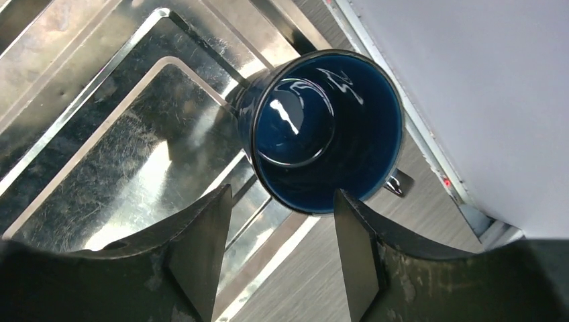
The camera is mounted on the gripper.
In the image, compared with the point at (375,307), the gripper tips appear higher.
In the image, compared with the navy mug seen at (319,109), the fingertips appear lower.
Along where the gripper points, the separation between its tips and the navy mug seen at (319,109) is 97 millimetres.
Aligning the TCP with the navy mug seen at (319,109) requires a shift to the right.
